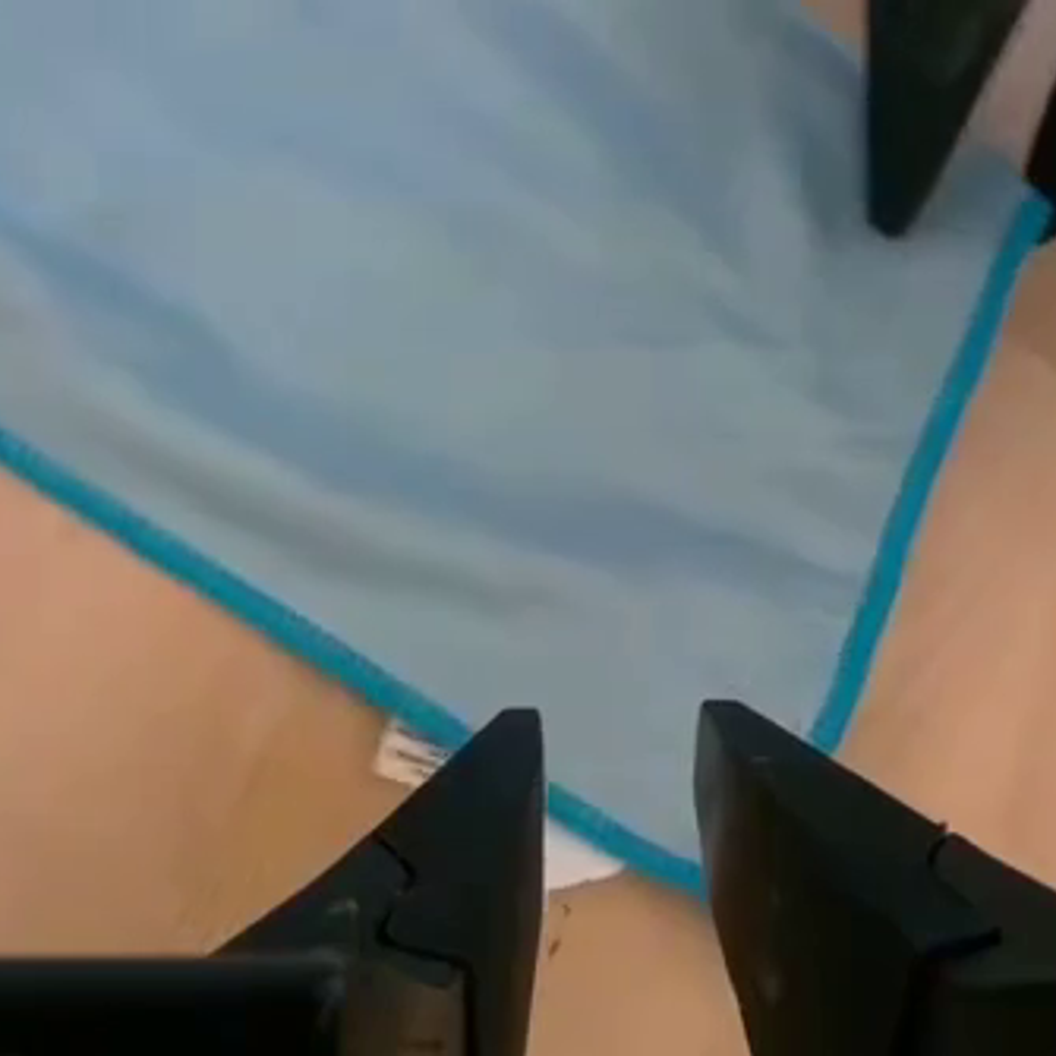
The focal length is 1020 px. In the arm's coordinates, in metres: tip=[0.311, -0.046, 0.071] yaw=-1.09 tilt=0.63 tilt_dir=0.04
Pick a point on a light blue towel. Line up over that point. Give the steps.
Light blue towel: at (395, 288)
Where the gripper would land: (441, 775)
Gap right in the image ≈ -0.011 m
Gap up in the image ≈ 0.091 m
Image right, in the arm's axes = (cos(yaw), sin(yaw)) = (cos(-1.09), sin(-1.09)) = (0.462, -0.887)
Image up, in the arm's axes = (-sin(yaw), cos(yaw)) = (0.887, 0.462)
Move = gap right × image right + gap up × image up = -0.011 × (0.462, -0.887) + 0.091 × (0.887, 0.462) = (0.076, 0.052) m
Target = tip + move = (0.311, -0.046) + (0.076, 0.052) = (0.387, 0.006) m
Length of the move = √(0.076² + 0.052²) = 0.092 m
Lined up before moving (within 0.02 m)? 0.092 ≥ 0.02, so no
